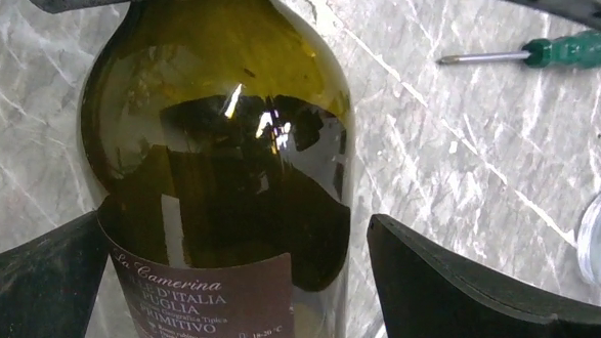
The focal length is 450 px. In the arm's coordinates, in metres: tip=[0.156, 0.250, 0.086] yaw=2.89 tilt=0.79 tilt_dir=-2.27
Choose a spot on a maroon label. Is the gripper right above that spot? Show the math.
Maroon label: pixel (213, 313)
Spot straight below the gripper: (235, 223)
Gap right in the picture: about -0.020 m
Gap up in the picture: about -0.010 m
Picture right, in the arm's axes = (cos(yaw), sin(yaw)) = (cos(2.89), sin(2.89)) = (-0.969, 0.249)
Picture up, in the arm's axes = (-sin(yaw), cos(yaw)) = (-0.249, -0.969)
Move = gap right * picture right + gap up * picture up = -0.020 * (-0.969, 0.249) + (-0.010) * (-0.249, -0.969) = (0.022, 0.005) m
Target = tip + move = (0.156, 0.250) + (0.022, 0.005) = (0.178, 0.255) m
Length of the move = sqrt(0.022^2 + 0.005^2) = 0.023 m
Lined up (within 0.02 m)? 0.023 >= 0.02, so no
